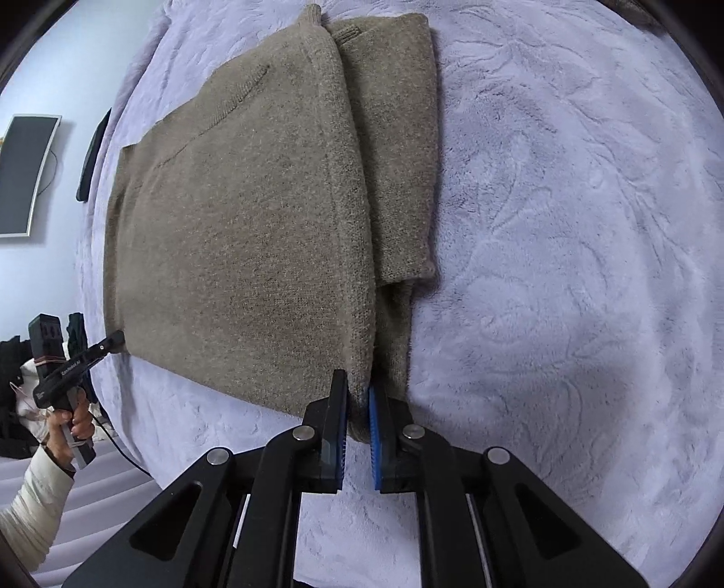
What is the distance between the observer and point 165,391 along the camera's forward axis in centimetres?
22.5

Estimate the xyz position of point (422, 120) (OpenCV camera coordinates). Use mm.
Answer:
(29, -82, 98)

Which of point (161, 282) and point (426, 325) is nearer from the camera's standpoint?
point (426, 325)

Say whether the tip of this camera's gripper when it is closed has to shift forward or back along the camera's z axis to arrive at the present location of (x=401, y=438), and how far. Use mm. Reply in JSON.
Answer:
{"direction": "back", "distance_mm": 52}

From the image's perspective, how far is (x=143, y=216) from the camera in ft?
0.752

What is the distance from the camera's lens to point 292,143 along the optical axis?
132mm

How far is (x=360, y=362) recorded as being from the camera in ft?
0.370

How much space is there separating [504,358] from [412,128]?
10.2 centimetres

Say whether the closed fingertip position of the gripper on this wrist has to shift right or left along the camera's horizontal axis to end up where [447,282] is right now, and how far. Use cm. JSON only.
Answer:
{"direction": "right", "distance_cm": 3.6}

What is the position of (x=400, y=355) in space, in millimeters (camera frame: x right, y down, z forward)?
(19, 19, 116)

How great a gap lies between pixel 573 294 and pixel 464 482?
78mm

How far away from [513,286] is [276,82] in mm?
187

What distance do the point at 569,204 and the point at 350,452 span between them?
151mm

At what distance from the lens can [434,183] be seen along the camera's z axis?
0.105m

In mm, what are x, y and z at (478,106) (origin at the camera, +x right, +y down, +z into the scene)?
(56, -91, 92)

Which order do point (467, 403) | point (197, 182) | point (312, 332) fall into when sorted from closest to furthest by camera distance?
point (467, 403)
point (312, 332)
point (197, 182)

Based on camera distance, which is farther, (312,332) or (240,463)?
(312,332)

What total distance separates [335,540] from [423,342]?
0.141 meters

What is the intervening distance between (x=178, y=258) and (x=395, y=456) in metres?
0.207

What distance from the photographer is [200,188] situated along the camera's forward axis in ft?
0.564

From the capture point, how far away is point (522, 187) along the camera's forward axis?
89 mm

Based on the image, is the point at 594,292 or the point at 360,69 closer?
the point at 594,292

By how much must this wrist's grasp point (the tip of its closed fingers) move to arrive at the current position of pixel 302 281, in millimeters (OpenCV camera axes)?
(-26, -50, 3)

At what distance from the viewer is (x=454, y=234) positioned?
105 millimetres

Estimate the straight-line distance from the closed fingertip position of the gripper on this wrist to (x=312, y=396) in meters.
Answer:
0.024

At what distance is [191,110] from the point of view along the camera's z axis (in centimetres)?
18.5

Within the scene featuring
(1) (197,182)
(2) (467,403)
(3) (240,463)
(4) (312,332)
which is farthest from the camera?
(1) (197,182)
